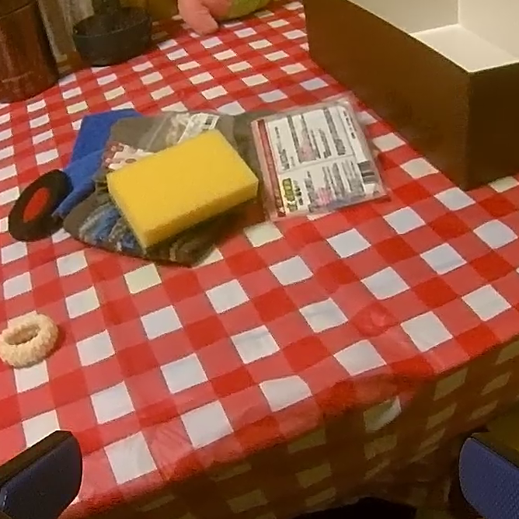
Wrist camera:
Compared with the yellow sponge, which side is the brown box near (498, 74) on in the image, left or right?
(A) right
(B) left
A
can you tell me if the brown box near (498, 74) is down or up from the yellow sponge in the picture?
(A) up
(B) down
A
